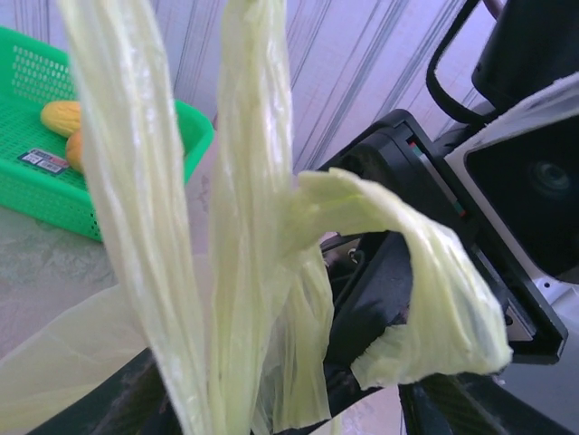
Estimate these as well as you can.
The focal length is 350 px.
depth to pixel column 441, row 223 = 11 cm
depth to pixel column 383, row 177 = 11 cm
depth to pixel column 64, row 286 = 37 cm
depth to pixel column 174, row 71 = 75 cm
